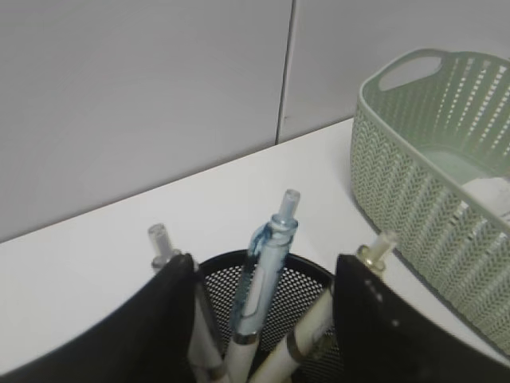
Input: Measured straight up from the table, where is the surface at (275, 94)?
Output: Its height is 0.050 m.
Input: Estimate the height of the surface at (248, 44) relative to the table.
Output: Its height is 0.098 m.
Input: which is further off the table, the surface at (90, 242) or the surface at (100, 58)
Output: It's the surface at (100, 58).
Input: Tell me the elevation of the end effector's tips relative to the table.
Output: The tips are 0.116 m up.
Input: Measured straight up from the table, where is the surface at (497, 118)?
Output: Its height is 0.047 m.
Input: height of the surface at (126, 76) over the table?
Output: It's 0.095 m up.
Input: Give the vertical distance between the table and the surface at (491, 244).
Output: Its height is 0.073 m.
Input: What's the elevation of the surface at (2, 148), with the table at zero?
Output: Its height is 0.068 m.
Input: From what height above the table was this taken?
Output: The camera is at 0.224 m.
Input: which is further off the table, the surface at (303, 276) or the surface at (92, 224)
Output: The surface at (303, 276) is higher.
